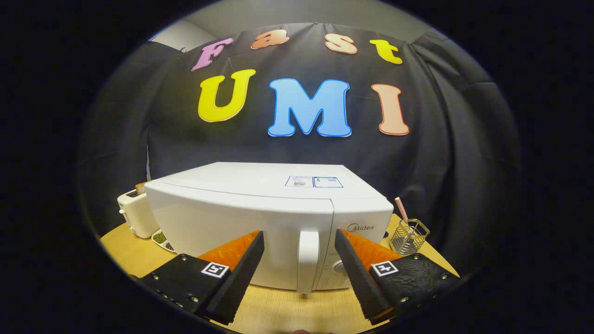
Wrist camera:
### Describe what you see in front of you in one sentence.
A white microwave sits on a wooden table between my two gripper fingers, with a wire mesh holder to its right, a small white appliance to its left, and a black curtain behind it bearing colourful letters that spell "Fast UMI".

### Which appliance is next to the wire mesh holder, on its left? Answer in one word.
Microwave

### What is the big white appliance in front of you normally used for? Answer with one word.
Heating

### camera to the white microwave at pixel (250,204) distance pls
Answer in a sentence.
From the lens, the white microwave at pixel (250,204) is about 14.1 centimetres away.

